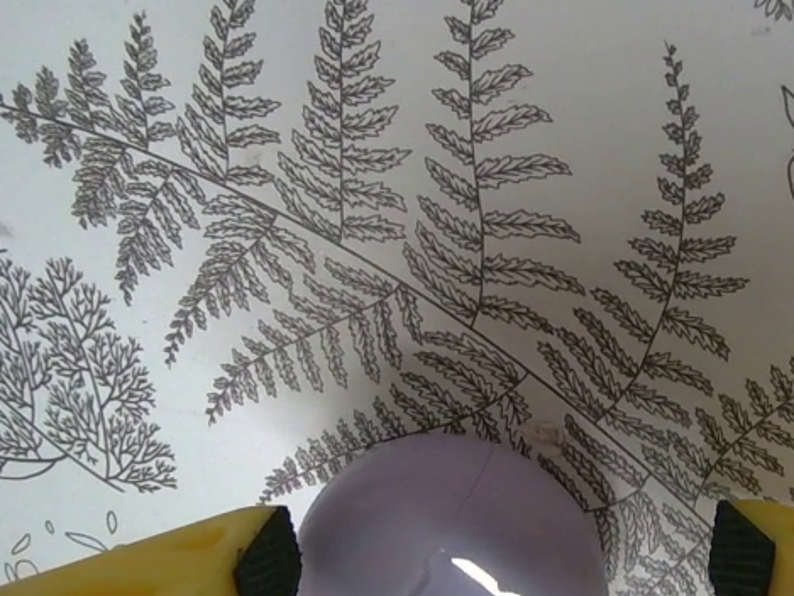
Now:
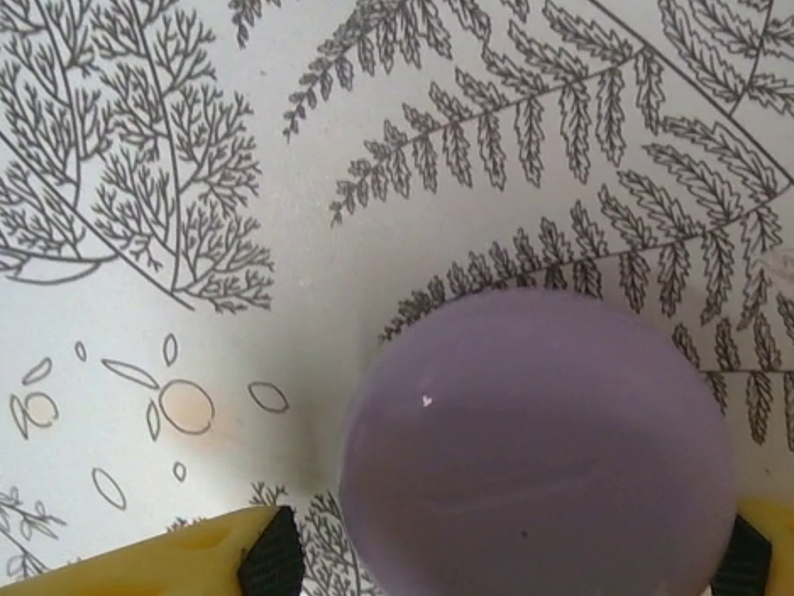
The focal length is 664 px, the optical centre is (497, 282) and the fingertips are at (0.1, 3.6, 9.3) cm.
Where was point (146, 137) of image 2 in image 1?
[74, 371]
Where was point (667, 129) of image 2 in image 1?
[429, 340]
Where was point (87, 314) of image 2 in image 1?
[50, 499]
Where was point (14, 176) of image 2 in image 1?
out of view
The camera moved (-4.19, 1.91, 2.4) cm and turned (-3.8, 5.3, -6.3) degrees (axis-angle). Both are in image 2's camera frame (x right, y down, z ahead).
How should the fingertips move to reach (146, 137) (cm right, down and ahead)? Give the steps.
In image 1: (74, 371)
Lens distortion: small
With the camera's turn undone = (74, 371) rotated by (3.8, -5.3, 6.3) degrees = (-21, 278)
Shift in x = -21 - 146 = -167 px
Pixels from centre = -21 - 497 = -518 px
Depth = (focal length * move right - pixels from centre * move ahead) / shift = (664 * (-4.19) - (-518) * 2.4) / (-167) = (-2782.16 - (-1243.2)) / (-167) = -1538.96 / (-167) = 9.2 cm
Right of the camera = (x - centre x) * depth / focal length = (146 - 497) * 9.2 / 664 = -4.9 cm
Down from the camera = (y - centre y) * depth / focal length = (137 - 282) * 9.2 / 664 = -2.0 cm
From the fingertips = (right, down, depth) - fingertips = (-4.9, -2.0, 9.2) - (0.1, 3.6, 9.3) = (-5.0, -5.6, -0.1) cm
If I closed now, would that point be between the fingertips? no
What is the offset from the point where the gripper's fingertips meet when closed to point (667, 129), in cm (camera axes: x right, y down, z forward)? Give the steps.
In image 1: (429, 340)
Lens distortion: small
With the camera's turn undone = (429, 340) rotated by (3.8, -5.3, 6.3) degrees = (363, 285)
Shift in x = 363 - 667 = -304 px
Pixels from centre = 363 - 497 = -134 px
Depth = (focal length * move right - pixels from centre * move ahead) / shift = (664 * (-4.19) - (-134) * 2.4) / (-304) = (-2782.16 - (-321.6)) / (-304) = -2460.56 / (-304) = 8.1 cm
Right of the camera = (x - centre x) * depth / focal length = (667 - 497) * 8.1 / 664 = 2.1 cm
Down from the camera = (y - centre y) * depth / focal length = (129 - 282) * 8.1 / 664 = -1.9 cm
From the fingertips = (right, down, depth) - fingertips = (2.1, -1.9, 8.1) - (0.1, 3.6, 9.3) = (2.0, -5.5, -1.2) cm
If I closed now, would that point be between the fingertips? no
